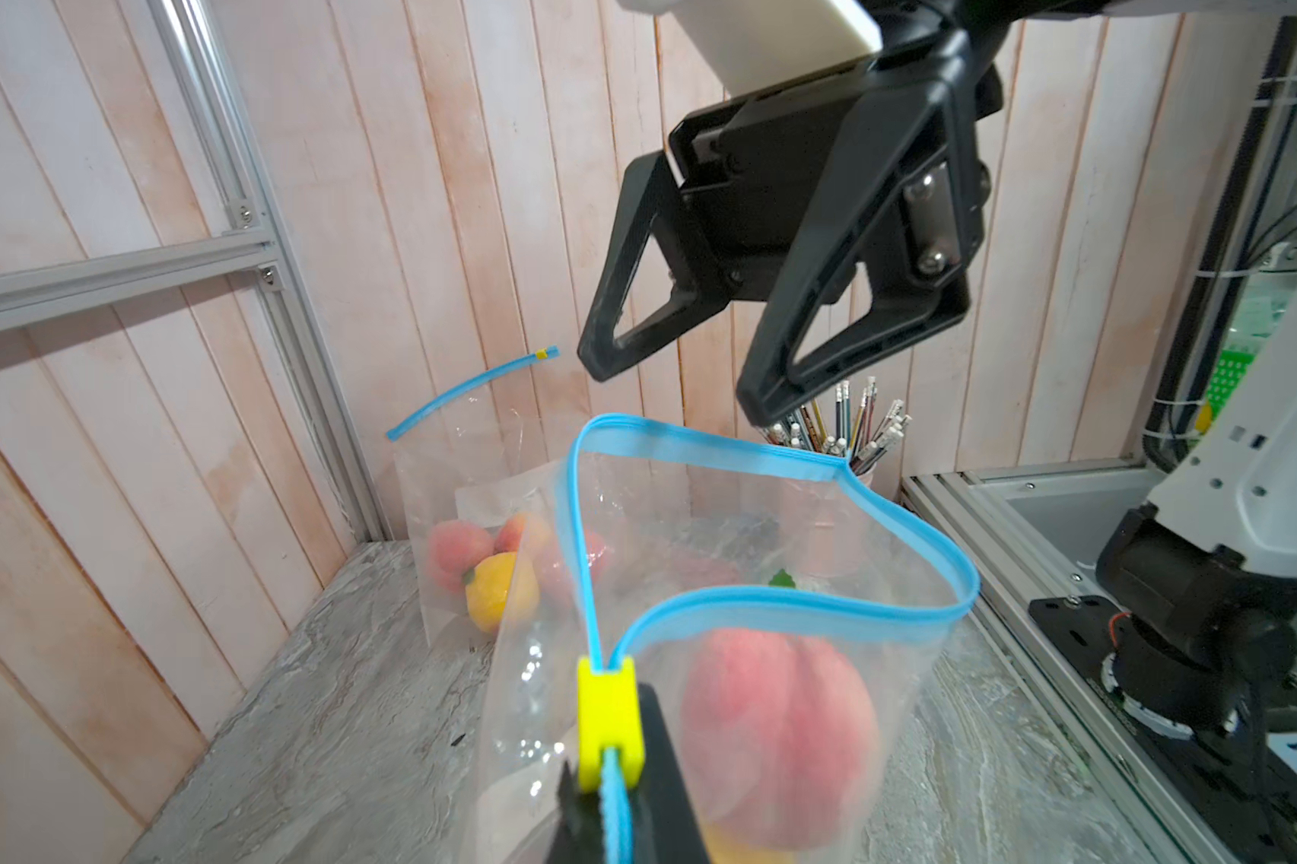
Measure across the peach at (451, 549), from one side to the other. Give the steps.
Actual span: about 5.9 cm
Opposite edges: (430, 531), (473, 568)
Span in the image = sqrt((473 - 430)^2 + (568 - 531)^2) = 57 px
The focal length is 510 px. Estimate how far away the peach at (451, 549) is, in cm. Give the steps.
Distance from the camera = focal length * actual span / span in the image = 510 * 5.9 / 57 = 52.8 cm
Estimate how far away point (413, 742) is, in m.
0.43
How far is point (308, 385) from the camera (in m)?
0.59
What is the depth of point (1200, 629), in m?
0.32
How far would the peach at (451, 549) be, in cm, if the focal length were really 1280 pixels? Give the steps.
Distance from the camera = focal length * actual span / span in the image = 1280 * 5.9 / 57 = 132.5 cm
